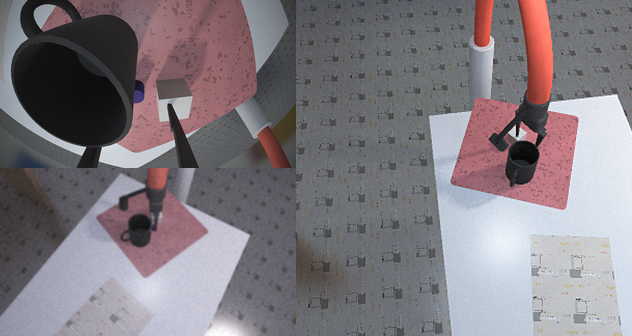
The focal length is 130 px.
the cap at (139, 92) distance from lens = 16cm
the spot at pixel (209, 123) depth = 164cm
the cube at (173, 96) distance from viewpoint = 14cm
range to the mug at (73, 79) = 13cm
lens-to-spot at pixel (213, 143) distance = 205cm
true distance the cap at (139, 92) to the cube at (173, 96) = 4cm
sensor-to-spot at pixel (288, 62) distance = 107cm
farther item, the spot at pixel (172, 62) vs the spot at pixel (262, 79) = the spot at pixel (262, 79)
